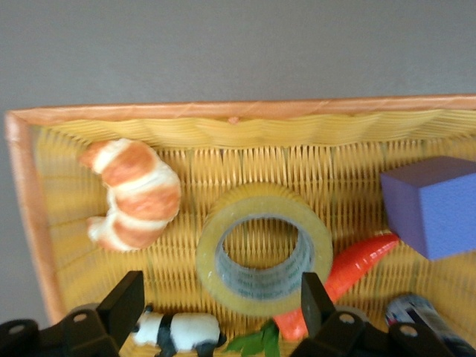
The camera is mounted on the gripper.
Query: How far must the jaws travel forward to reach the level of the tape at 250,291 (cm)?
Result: Something like 8.7cm.
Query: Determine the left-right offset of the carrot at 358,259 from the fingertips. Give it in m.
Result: 0.114m to the right, more or less.
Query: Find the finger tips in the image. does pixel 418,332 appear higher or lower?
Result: In the image, pixel 418,332 appears lower than the finger tips.
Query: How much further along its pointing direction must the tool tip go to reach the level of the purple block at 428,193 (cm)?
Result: 4.9cm or so.
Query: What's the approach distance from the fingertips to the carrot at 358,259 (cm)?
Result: The carrot at 358,259 is 8.8cm ahead.
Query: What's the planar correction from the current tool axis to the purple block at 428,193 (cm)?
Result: It's 14.8cm to the right and 4.9cm up in the gripper's frame.
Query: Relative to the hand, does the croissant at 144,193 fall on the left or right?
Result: Left, no doubt.
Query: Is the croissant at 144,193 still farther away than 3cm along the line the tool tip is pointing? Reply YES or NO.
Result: YES
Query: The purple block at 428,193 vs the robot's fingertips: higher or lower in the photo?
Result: The purple block at 428,193 is higher in the photo.
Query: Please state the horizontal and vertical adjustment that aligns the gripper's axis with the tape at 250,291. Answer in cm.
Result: To line the gripper up with the tape at 250,291 in its own frame, it should move 1.9cm to the right and 4.3cm down.
